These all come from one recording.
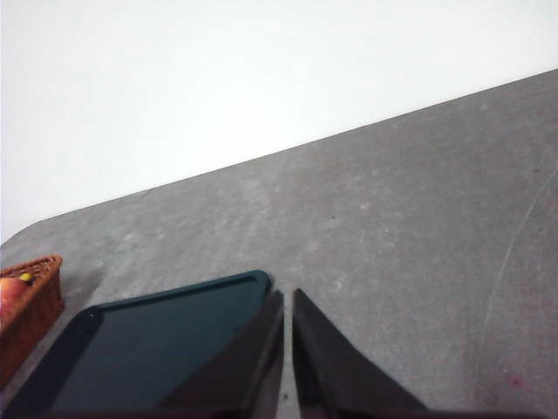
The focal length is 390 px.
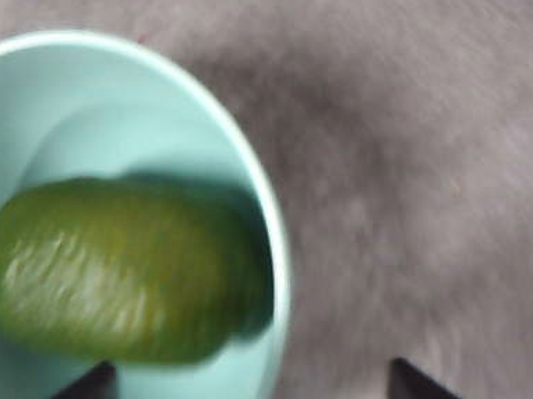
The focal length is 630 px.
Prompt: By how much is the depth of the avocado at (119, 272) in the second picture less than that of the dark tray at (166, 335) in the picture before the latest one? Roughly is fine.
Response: 26 centimetres.

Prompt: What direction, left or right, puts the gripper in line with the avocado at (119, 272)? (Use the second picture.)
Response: Left.

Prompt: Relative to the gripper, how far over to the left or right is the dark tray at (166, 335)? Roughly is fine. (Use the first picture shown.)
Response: 12 centimetres left.

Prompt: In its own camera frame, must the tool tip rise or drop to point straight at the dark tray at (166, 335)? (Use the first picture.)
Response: Down.

